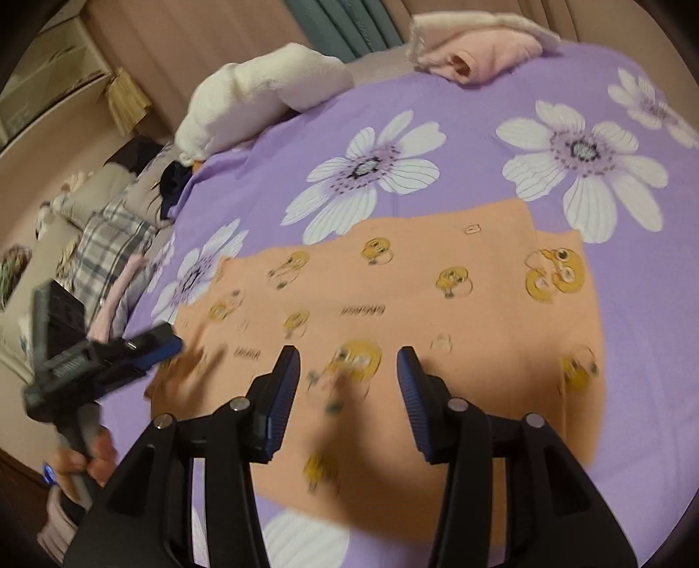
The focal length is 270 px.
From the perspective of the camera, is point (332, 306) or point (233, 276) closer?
point (332, 306)

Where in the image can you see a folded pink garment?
(476,53)

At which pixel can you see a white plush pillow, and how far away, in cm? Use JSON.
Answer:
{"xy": [262, 96], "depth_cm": 42.2}

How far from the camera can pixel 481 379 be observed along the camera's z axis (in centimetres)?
12.6

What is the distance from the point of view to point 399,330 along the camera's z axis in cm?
16.8

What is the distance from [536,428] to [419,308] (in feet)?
0.385

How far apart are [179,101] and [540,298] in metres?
1.809

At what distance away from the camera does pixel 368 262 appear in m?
0.214

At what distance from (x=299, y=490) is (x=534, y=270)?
0.198 meters

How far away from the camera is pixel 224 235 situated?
44.2 centimetres

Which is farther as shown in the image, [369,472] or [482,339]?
[482,339]

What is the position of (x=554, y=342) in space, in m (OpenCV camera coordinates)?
(0.110, 0.031, 0.111)

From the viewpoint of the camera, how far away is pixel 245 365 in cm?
19.9

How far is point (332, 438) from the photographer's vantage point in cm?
13.2

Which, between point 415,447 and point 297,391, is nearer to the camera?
point 415,447

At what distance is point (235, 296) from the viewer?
27.8cm

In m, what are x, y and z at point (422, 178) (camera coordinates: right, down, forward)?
(0.080, -0.120, 0.275)

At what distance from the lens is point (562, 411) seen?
91 millimetres

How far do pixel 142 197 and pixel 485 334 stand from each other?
3.725 ft
